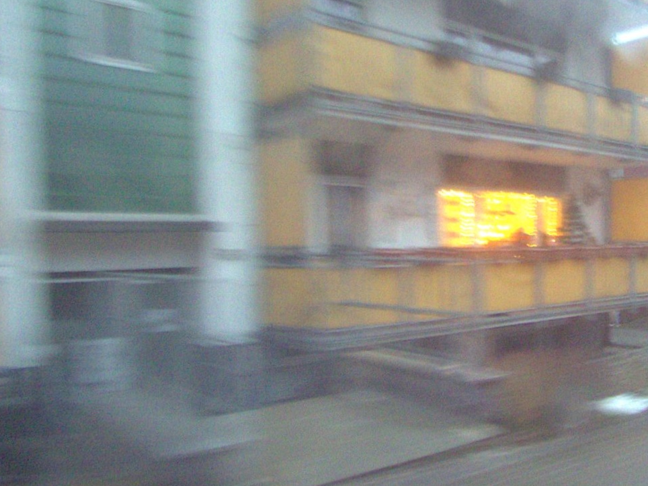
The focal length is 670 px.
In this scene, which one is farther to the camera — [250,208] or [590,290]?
[590,290]

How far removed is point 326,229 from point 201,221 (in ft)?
8.21

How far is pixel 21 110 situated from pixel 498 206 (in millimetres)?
8661

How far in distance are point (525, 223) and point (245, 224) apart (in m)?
6.52

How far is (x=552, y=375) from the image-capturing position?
5.81 meters

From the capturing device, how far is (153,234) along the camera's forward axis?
30.5 ft

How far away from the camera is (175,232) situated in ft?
31.0

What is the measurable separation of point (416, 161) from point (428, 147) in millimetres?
348

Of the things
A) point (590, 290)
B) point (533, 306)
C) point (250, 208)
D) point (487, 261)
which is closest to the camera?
point (250, 208)

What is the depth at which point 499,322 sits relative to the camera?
10.3 metres

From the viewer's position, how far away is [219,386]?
29.9 feet

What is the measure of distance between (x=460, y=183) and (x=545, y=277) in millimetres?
2327

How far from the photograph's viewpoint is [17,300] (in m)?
7.78

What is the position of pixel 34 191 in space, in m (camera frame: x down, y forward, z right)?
(-0.54, 7.96, -3.23)

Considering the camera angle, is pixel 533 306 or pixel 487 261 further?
pixel 533 306

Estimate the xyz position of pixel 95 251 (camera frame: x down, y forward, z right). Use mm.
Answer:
(117, 8861, -2879)

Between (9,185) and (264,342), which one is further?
(264,342)

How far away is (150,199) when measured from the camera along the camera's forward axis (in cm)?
879

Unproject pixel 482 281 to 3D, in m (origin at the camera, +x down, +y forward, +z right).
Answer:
(0.56, 9.94, 2.43)

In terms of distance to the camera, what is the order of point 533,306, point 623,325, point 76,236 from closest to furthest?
point 76,236 < point 533,306 < point 623,325

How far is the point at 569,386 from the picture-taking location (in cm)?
601

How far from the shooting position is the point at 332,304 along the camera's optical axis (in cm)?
682

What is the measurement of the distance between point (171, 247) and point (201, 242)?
0.41m
